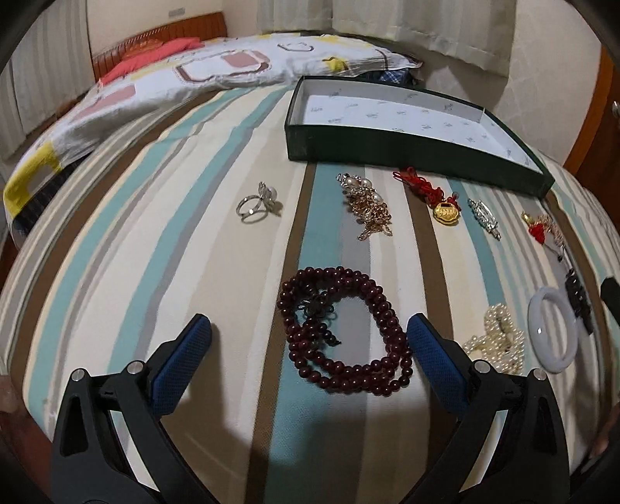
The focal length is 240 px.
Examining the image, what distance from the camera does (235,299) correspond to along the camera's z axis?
12.1 centimetres

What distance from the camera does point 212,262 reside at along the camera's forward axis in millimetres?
134

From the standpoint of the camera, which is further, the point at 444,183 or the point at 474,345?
the point at 444,183

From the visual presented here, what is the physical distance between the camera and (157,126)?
279mm

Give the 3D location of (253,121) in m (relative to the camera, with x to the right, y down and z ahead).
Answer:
(-0.068, -0.153, 0.250)

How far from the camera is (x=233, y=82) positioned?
438mm

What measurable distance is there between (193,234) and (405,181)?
0.16 m

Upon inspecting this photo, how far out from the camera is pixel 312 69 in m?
0.54

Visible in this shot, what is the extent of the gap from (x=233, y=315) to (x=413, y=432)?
0.352 feet

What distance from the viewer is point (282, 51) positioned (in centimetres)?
54.9

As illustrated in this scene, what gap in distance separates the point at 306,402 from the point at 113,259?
0.16 m

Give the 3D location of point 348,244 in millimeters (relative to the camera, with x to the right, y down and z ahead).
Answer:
(23, -4, 143)

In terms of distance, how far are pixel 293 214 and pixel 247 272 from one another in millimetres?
51

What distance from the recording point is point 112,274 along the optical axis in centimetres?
12.5

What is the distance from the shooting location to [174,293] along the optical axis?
0.12 meters

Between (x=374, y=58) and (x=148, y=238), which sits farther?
(x=374, y=58)

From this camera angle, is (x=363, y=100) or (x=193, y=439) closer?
(x=193, y=439)

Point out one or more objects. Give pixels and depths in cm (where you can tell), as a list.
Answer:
- pearl strand [496,341]
- dark green box [407,149]: 17.8 cm
- silver ring [256,204]
- patterned quilt [174,78]: 40.3 cm
